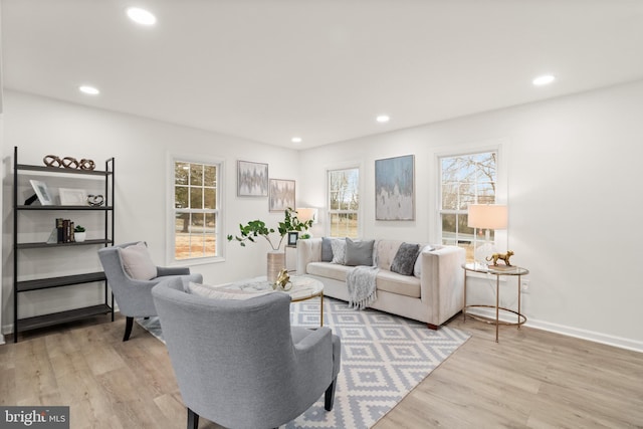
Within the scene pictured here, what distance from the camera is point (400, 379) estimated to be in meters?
2.35

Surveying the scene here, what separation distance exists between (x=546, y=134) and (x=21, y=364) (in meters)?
5.44

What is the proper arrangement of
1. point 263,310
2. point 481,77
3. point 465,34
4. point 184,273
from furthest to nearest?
point 184,273 > point 481,77 > point 465,34 > point 263,310

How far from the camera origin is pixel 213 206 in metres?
4.99

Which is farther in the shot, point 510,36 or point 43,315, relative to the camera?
point 43,315

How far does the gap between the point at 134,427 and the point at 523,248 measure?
12.9 ft

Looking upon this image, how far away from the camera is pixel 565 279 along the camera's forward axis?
3270mm

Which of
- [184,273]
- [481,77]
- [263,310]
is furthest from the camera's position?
[184,273]

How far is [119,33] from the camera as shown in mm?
2178

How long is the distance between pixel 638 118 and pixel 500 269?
6.17 ft

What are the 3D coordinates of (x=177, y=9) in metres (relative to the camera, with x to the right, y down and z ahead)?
(-0.90, -1.28, 1.92)

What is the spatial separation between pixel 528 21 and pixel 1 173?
4.60 metres

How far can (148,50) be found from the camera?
2406mm

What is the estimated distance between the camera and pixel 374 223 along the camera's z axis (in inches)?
195

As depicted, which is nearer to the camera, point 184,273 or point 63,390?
point 63,390

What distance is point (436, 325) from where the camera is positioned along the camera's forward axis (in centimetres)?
330

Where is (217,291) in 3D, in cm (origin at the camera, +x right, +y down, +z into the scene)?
(-51, 38, 151)

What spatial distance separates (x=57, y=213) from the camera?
3479mm

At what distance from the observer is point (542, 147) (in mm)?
3395

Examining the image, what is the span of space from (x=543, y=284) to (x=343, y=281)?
2303mm

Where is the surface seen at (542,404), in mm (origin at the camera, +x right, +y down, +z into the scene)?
(1485, 1279, 2070)

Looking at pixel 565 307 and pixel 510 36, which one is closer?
pixel 510 36

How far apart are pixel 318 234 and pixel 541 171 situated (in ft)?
11.7
